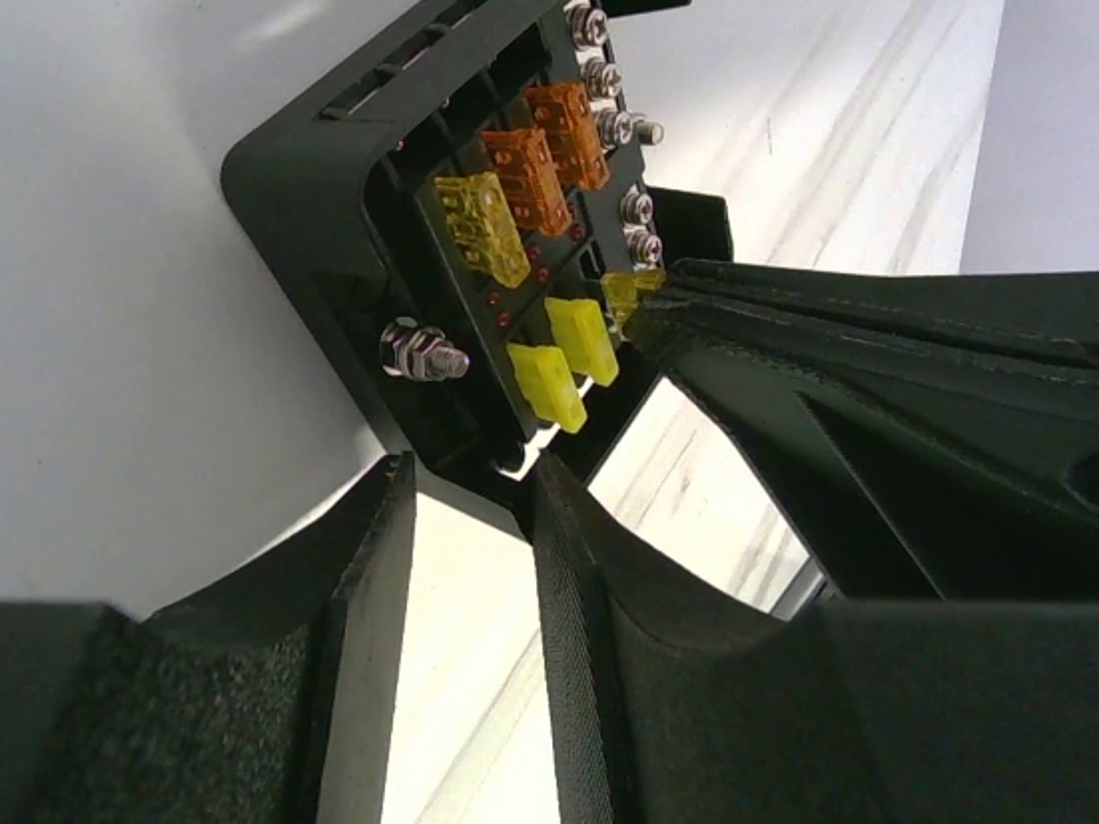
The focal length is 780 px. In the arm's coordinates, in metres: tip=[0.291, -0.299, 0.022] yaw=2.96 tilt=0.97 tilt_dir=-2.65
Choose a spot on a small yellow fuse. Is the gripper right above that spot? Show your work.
Small yellow fuse: pixel (479, 216)
Spot straight below the gripper: (439, 462)
Error right in the image ≈ -0.012 m (as if seen from straight overhead; perspective puts the point's pixel right of the landing spot)
Error up in the image ≈ 0.051 m
Image right, in the arm's axes = (cos(yaw), sin(yaw)) = (cos(2.96), sin(2.96)) = (-0.984, 0.181)
Image up, in the arm's axes = (-sin(yaw), cos(yaw)) = (-0.181, -0.984)
Move = error right * image right + error up * image up = -0.012 * (-0.984, 0.181) + 0.051 * (-0.181, -0.984) = (0.003, -0.052) m
Target = tip + move = (0.291, -0.299) + (0.003, -0.052) = (0.294, -0.351) m
Distance to move = sqrt(0.003^2 + (-0.052)^2) = 0.052 m
Lined up (within 0.02 m)? 0.052 >= 0.02, so no
